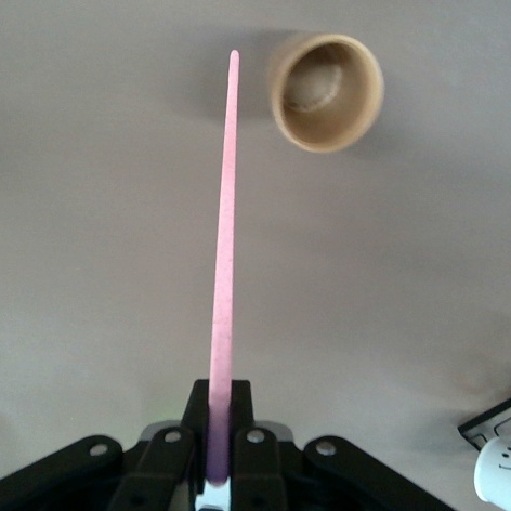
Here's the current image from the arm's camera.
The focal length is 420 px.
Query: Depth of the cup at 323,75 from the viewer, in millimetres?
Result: Somewhere near 409 mm.
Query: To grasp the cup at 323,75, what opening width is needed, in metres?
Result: About 0.08 m, judging by the image.
